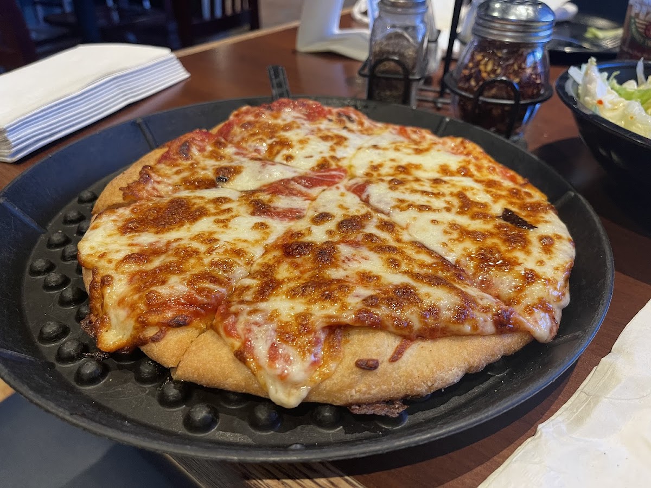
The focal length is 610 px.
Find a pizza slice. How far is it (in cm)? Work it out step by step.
Location: (345, 297)
Opposite edges: (182, 362), (468, 276)
Span in pixels = sqrt((468 - 182)^2 + (362 - 276)^2) = 299 px
Real span ≈ 12.4 cm
Distance from the camera = focal length * real span / span in pixels = 610 * 12.4 / 299 = 25.3 cm
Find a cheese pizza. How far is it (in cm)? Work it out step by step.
Location: (324, 259)
Opposite edges: (78, 251), (570, 263)
Span in pixels = sqrt((570 - 78)^2 + (263 - 251)^2) = 492 px
Real span ≈ 22.2 cm
Distance from the camera = focal length * real span / span in pixels = 610 * 22.2 / 492 = 27.5 cm
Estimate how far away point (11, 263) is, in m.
0.29
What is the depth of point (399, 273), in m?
0.27
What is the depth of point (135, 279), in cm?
26.3
